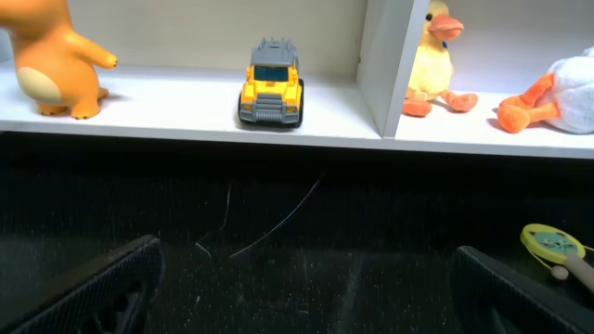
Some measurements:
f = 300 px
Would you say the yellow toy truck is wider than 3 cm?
yep
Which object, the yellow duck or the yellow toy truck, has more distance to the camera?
yellow duck
